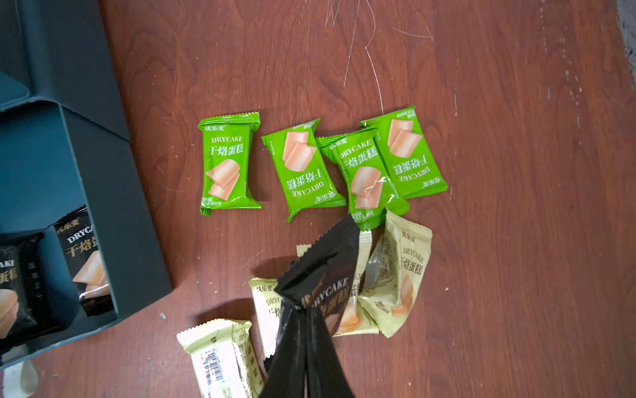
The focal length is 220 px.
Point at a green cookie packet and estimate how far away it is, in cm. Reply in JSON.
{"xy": [228, 130], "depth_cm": 18.2}
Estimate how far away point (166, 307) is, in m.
0.18
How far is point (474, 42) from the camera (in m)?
0.21
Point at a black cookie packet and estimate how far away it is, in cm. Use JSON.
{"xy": [74, 227], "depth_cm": 16.4}
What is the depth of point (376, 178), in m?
0.17
